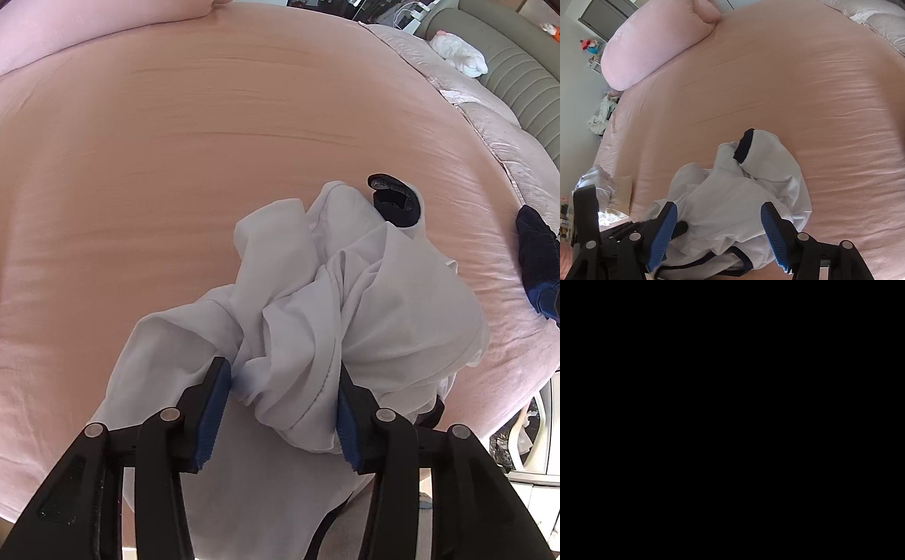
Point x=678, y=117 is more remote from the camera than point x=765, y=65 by 6 cm.
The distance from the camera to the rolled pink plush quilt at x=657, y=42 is 67 cm.
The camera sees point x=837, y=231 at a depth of 15 cm.
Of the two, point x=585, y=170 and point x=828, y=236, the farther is point x=585, y=170.
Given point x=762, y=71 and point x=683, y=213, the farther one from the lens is point x=762, y=71.
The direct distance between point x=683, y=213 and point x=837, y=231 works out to 21 cm.
